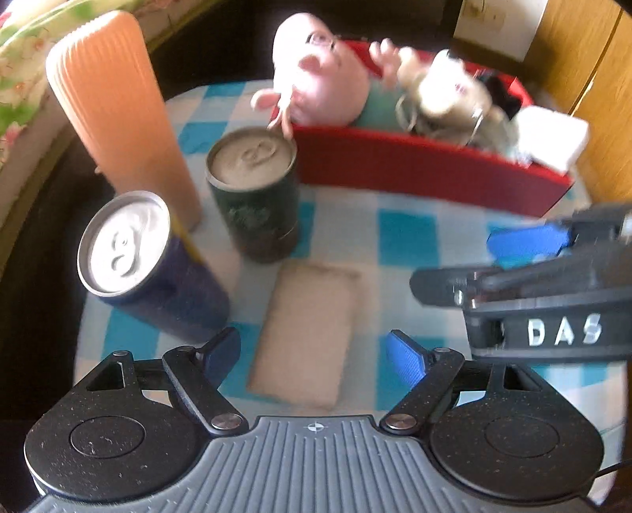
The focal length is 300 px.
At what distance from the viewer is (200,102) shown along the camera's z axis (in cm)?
31.6

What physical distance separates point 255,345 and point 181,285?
0.304 ft

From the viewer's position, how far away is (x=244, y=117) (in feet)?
0.979

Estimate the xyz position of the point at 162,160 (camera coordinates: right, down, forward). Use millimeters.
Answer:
(-96, -68, 161)

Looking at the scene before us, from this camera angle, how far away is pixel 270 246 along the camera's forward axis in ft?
0.649

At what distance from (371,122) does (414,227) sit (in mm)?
95

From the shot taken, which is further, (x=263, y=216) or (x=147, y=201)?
(x=263, y=216)

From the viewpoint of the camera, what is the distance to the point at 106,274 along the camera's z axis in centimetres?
10.3

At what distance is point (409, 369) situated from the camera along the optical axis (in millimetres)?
109

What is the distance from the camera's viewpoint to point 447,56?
0.190 metres

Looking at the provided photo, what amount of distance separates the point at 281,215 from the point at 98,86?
128mm

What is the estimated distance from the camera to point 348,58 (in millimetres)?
171

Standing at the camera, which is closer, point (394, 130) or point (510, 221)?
point (394, 130)

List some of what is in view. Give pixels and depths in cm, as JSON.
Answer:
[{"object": "checked cloth", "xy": [407, 237], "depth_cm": 23.9}]

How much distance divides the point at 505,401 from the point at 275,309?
0.561 ft

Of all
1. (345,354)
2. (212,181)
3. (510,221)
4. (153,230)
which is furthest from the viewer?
(510,221)

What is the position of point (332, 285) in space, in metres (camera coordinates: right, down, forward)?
(0.013, 0.014, 0.220)

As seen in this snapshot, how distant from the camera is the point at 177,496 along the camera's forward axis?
0.118 feet
